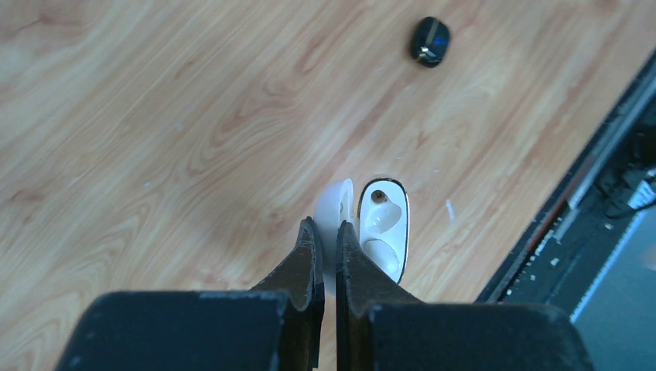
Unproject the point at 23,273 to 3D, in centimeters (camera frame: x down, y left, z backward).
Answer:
(7.8, 28.2, -30.1)

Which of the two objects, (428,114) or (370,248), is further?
(428,114)

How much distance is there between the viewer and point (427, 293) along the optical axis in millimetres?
422

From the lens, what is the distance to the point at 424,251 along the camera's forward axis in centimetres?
41.7

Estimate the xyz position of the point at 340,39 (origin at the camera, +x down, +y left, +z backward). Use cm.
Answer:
(-16.6, -0.8, -36.9)

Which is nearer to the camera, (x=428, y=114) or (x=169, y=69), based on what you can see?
(x=169, y=69)

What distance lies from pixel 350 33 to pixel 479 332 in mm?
388

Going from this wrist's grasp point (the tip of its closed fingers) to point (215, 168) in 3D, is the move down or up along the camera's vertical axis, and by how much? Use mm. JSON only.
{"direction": "up", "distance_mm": 38}

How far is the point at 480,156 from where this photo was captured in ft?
1.415

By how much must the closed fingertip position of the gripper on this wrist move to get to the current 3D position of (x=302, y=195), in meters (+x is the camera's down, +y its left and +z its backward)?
(-0.010, 0.033, -0.220)

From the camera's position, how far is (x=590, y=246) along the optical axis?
493 millimetres

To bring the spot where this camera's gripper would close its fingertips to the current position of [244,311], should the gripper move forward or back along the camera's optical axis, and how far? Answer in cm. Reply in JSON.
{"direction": "back", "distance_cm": 11.6}

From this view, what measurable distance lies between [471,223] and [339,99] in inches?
9.21

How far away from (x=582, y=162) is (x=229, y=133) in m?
0.489

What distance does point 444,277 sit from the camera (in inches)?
16.84

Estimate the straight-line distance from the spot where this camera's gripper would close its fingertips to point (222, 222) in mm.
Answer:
229

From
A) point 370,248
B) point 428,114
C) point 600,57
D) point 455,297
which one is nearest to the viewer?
point 370,248

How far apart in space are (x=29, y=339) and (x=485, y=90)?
55.7 centimetres

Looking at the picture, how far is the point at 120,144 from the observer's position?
31.6 centimetres

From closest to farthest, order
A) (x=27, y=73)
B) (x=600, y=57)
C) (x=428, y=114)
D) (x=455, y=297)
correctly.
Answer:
(x=27, y=73)
(x=428, y=114)
(x=455, y=297)
(x=600, y=57)

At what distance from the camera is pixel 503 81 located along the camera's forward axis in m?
0.433

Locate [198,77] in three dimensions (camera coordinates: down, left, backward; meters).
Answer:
(-0.111, 0.135, -0.331)

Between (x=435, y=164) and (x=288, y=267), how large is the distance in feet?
1.158

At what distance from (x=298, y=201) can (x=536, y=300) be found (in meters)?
0.373

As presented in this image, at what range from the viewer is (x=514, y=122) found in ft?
1.451

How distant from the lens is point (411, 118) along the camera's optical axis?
0.400 metres

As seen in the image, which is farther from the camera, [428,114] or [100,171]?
[428,114]
